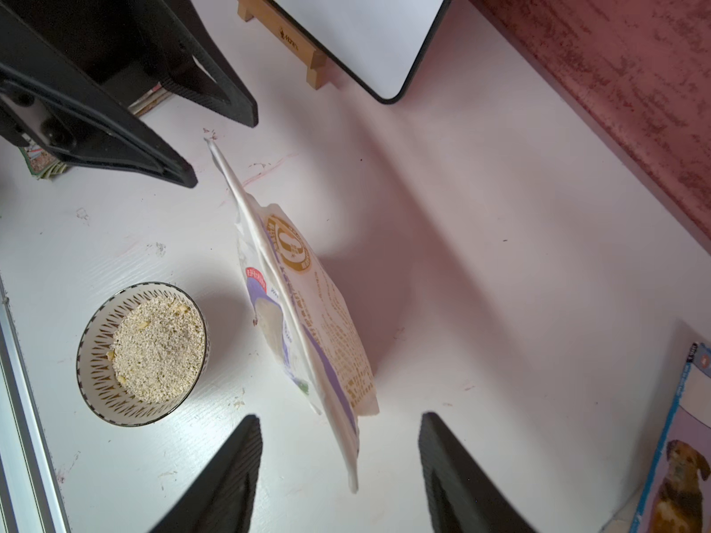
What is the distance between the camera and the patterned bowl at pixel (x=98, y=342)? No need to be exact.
26 centimeters
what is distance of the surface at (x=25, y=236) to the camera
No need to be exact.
33 centimeters
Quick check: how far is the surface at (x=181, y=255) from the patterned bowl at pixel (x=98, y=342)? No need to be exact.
11 centimeters
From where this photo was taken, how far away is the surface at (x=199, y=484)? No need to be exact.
7 centimeters
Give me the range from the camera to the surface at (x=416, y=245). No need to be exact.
35 centimeters
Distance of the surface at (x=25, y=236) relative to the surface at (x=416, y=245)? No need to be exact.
46 centimeters
